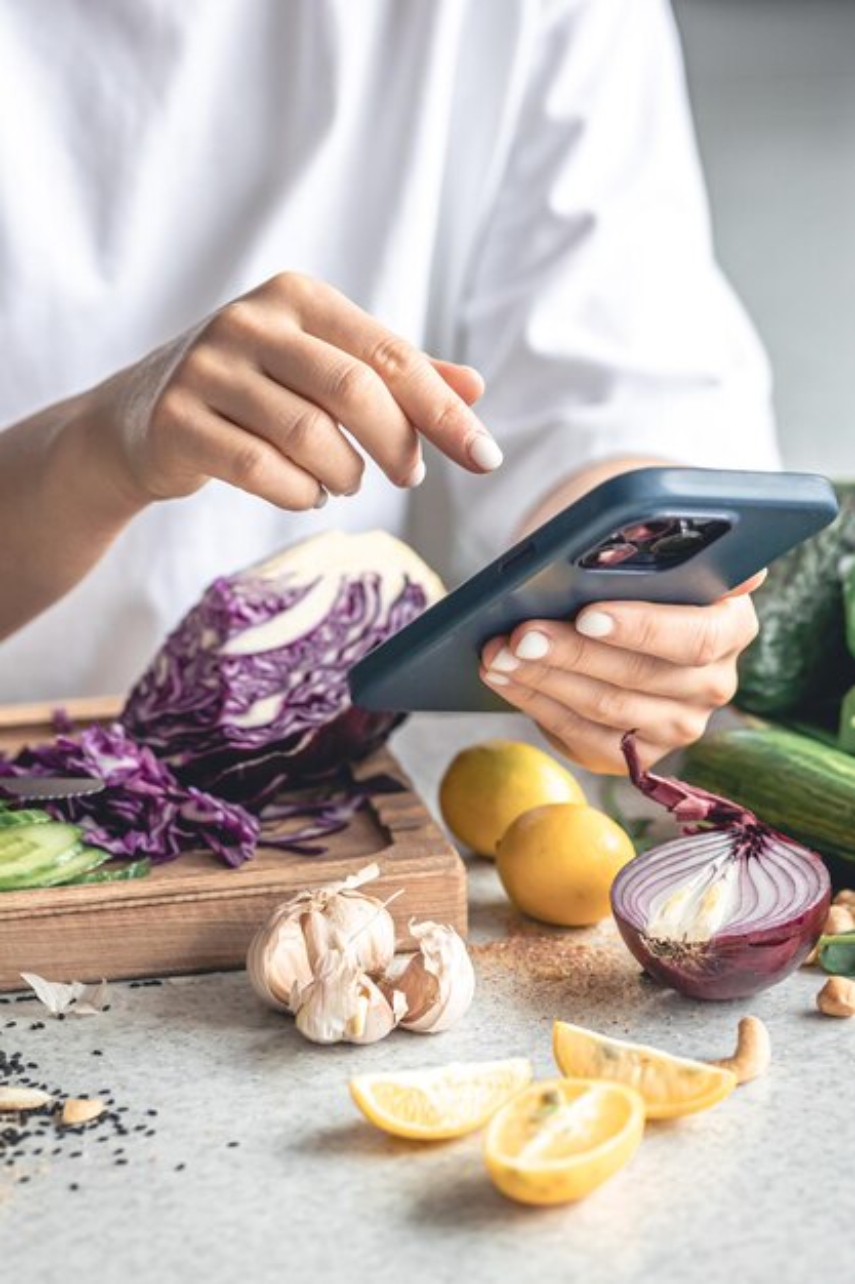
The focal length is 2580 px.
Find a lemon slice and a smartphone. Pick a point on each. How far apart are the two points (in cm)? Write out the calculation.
Lemon slice: at (642, 1071), depth: about 73.8 cm
Smartphone: at (599, 567), depth: about 81.1 cm
Gap across the image: about 14.6 cm
Depth gap = 81.1 - 73.8 = 7.3 cm
Total distance = sqrt(gap across the image^2 + depth gap^2) = sqrt(14.6^2 + 7.3^2) = 16.3 cm
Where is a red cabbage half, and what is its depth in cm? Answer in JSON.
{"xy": [277, 667], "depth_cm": 98.6}
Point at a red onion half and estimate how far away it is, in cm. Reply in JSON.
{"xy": [718, 895], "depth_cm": 79.6}
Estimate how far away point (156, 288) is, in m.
1.140
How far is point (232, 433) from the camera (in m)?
0.834
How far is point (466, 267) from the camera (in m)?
1.228
